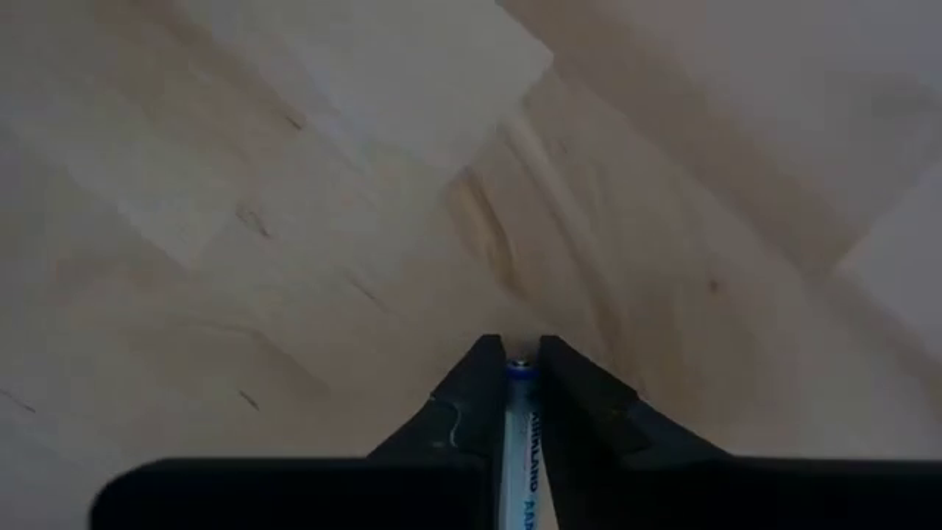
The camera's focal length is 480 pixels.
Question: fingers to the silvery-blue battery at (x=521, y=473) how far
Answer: Close to 1.1 in.

